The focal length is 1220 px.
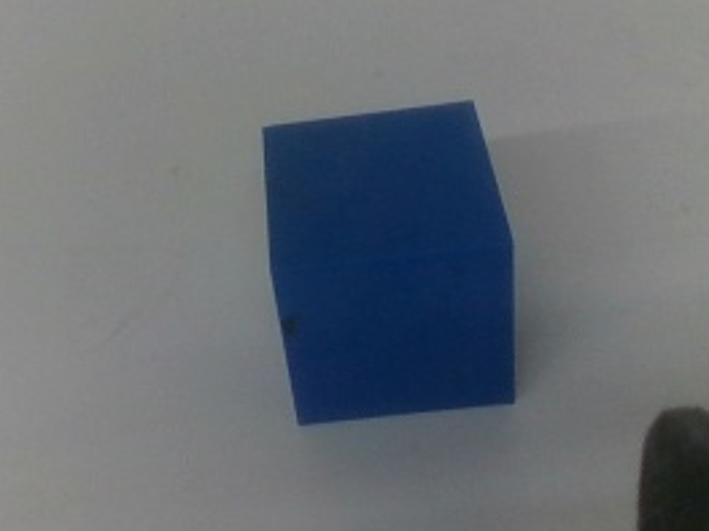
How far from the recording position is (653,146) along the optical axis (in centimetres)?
33.2

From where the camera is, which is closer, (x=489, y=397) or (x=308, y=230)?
(x=308, y=230)

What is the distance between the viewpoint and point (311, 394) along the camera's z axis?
0.856 feet

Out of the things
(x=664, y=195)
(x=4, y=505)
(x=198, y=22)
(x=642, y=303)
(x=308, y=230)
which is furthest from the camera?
(x=198, y=22)

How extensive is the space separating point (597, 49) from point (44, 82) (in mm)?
171

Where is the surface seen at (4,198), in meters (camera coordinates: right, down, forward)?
(-0.099, -0.019, 0.339)

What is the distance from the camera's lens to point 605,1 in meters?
0.388

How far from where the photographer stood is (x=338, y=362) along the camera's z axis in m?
0.254

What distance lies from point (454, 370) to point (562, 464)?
1.14 inches

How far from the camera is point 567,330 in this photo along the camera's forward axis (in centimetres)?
28.7

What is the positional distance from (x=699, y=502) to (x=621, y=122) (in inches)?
9.61

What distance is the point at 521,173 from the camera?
32.8 cm

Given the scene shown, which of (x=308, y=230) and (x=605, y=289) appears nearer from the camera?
(x=308, y=230)

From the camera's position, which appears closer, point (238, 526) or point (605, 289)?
point (238, 526)

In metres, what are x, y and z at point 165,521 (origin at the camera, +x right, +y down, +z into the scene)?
(-0.039, 0.053, 0.255)

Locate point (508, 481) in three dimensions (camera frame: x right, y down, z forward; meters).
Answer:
(0.031, 0.044, 0.258)

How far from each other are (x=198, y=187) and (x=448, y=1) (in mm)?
115

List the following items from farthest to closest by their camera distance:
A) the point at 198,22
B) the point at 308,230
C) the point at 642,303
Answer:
1. the point at 198,22
2. the point at 642,303
3. the point at 308,230

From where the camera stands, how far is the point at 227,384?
281 mm

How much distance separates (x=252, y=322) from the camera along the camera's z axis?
295 mm

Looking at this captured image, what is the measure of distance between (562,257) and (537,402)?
4.7 cm

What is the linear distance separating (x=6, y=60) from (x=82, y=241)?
102mm

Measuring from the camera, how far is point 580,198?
1.047ft
